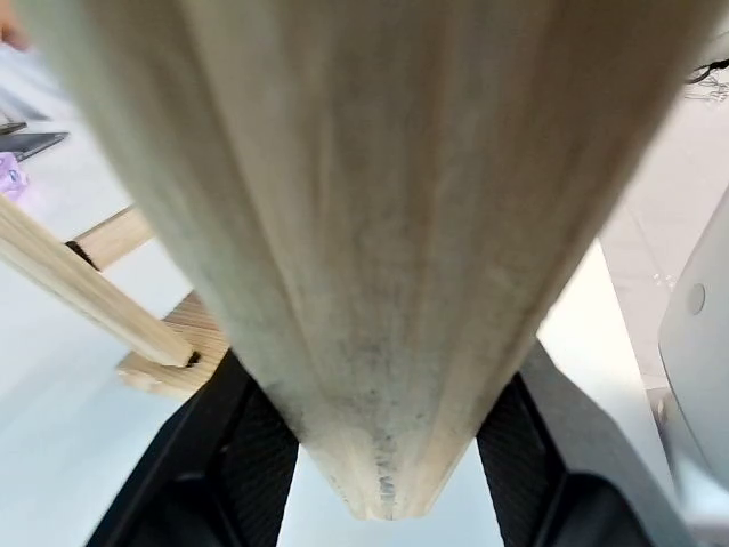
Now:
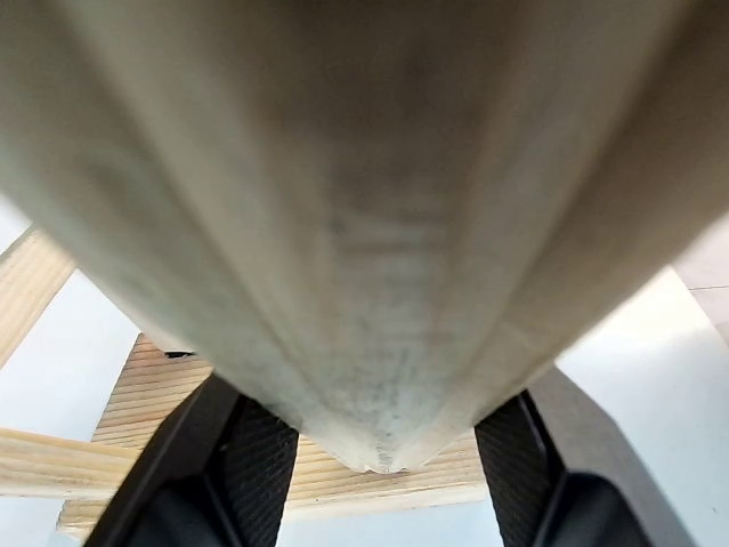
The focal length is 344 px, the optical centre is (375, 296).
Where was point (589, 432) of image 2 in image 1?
on the gripper
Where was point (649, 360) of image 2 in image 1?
hidden
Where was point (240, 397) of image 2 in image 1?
on the gripper
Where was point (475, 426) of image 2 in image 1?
on the gripper
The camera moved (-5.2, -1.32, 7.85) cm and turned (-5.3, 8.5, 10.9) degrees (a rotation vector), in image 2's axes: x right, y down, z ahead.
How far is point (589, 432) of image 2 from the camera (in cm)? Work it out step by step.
Match in image 1: it moves with the camera, so can't triangulate
Depth ~ 5.7 cm
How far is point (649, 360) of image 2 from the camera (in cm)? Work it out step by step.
Match in image 1: hidden, so can't triangulate
Depth ~ 23.4 cm
